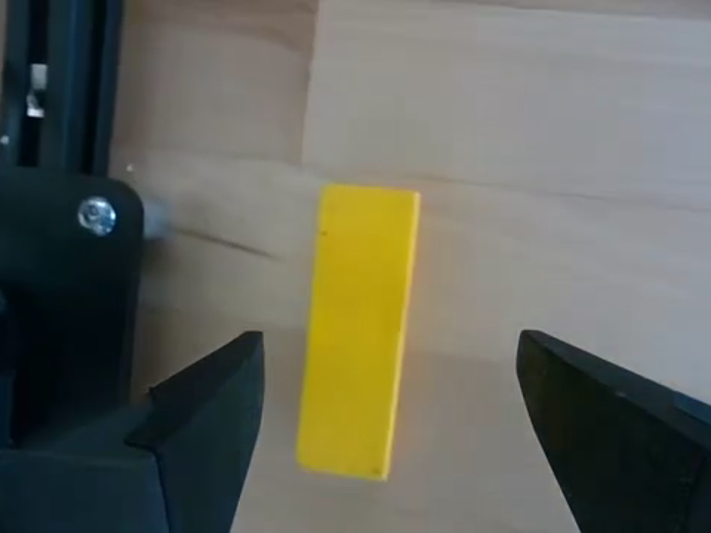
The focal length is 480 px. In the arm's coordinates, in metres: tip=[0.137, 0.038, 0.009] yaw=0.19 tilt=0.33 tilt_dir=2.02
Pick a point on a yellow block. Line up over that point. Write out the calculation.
Yellow block: at (366, 239)
Where the gripper would land: (383, 338)
Error right in the picture ≈ -0.004 m
Error up in the picture ≈ 0.027 m
Picture right, in the arm's axes = (cos(yaw), sin(yaw)) = (cos(0.19), sin(0.19)) = (0.982, 0.189)
Picture up, in the arm's axes = (-sin(yaw), cos(yaw)) = (-0.189, 0.982)
Move = error right × picture right + error up × picture up = -0.004 × (0.982, 0.189) + 0.027 × (-0.189, 0.982) = (-0.009, 0.026) m
New position = tip + move = (0.137, 0.038) + (-0.009, 0.026) = (0.128, 0.064) m
Distance to move = √((-0.009)² + 0.026²) = 0.028 m
Lined up already (within 0.02 m)? 0.028 ≥ 0.02, so no
